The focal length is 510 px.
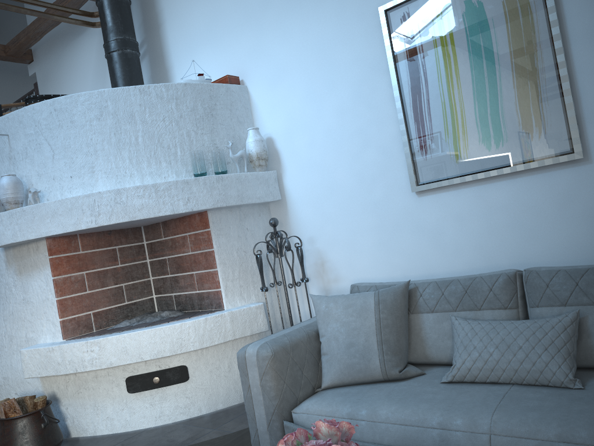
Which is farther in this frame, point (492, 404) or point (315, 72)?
point (315, 72)

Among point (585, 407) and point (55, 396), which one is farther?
point (55, 396)

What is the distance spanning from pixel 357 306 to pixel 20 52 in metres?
4.90

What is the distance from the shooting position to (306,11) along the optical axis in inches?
143

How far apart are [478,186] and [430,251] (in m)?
0.51

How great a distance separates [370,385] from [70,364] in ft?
6.80

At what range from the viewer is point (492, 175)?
2.91m

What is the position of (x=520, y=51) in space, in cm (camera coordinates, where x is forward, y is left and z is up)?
(276, -120, 92)

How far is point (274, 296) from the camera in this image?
391cm

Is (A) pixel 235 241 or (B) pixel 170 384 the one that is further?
(A) pixel 235 241

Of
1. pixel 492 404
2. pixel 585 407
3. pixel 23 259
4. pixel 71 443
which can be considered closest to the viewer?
pixel 585 407

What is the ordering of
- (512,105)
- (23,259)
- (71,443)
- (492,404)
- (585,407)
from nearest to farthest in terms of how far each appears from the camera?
(585,407)
(492,404)
(512,105)
(71,443)
(23,259)

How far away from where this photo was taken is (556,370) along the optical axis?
1.99 m

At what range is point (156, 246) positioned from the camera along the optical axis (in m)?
4.04

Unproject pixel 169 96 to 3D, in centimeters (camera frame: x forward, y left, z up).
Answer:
(363, 90, 89)

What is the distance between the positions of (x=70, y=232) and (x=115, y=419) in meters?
1.29

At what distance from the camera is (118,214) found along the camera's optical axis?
132 inches

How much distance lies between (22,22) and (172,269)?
5251 millimetres

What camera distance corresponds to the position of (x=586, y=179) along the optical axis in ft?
8.72

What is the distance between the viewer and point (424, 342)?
2536mm

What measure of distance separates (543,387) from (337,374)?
90 cm

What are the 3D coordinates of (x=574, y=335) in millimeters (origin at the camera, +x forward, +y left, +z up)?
(2076, -1120, -455)

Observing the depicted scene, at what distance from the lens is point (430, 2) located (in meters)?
3.04
